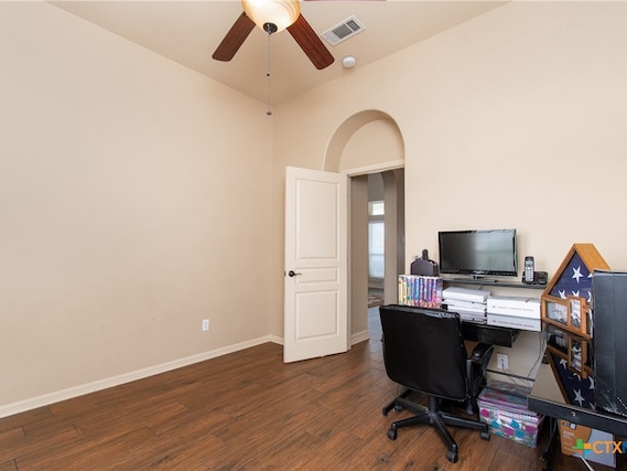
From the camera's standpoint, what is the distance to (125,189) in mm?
3046

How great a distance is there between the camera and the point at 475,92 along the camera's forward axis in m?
2.79

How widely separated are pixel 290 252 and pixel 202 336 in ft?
4.56

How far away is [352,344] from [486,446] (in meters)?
2.18

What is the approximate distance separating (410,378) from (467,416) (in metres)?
0.78

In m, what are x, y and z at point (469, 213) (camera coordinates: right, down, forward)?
(1.40, -0.20, 2.81)

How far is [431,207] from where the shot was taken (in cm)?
305

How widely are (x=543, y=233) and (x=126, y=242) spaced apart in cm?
363

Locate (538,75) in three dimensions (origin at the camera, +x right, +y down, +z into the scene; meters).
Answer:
(1.77, -1.26, 2.48)

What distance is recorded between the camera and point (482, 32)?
2750mm

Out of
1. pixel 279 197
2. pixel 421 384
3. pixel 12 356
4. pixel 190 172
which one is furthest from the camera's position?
pixel 279 197

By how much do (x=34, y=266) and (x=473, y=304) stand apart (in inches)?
138

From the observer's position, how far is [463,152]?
2.86 metres

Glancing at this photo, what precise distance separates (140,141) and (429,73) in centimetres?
293

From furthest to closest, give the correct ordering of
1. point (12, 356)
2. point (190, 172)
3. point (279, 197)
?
1. point (279, 197)
2. point (190, 172)
3. point (12, 356)

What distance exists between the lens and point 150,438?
2.11 meters

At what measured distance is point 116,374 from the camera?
2940mm

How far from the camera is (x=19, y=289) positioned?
2.47 meters

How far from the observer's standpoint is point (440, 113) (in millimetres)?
2992

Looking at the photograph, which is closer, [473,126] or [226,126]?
[473,126]

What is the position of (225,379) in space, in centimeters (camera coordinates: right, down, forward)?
(-85, 139, 303)

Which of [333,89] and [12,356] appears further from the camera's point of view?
[333,89]

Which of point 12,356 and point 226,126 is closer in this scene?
point 12,356
